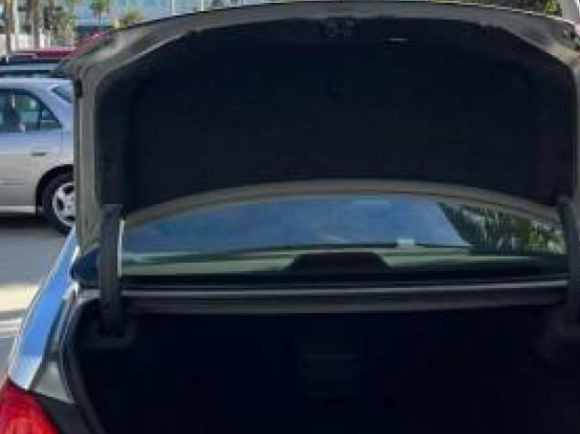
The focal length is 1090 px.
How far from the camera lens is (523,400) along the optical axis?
339 cm

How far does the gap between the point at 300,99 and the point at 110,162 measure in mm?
580

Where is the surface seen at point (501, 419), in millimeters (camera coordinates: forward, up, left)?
(3494, -661, -690)

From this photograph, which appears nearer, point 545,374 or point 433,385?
point 545,374

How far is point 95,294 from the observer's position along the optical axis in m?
2.83

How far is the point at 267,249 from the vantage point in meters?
3.16

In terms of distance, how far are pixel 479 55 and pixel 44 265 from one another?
6.50m

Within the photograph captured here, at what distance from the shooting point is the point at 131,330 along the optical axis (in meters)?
2.96

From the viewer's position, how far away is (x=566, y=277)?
2.88m

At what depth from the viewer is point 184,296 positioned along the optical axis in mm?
2842

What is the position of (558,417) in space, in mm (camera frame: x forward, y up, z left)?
(3092, -580, -775)

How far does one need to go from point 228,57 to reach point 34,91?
7888 millimetres

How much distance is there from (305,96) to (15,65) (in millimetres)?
13115

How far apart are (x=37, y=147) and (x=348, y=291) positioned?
26.2ft

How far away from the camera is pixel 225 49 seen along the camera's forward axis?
9.87ft

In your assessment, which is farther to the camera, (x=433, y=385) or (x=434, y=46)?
(x=433, y=385)

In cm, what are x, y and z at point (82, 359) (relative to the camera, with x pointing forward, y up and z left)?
(283, -37, 54)

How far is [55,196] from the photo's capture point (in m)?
10.4

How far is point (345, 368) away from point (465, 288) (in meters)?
1.05

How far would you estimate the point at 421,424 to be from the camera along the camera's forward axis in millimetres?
3506
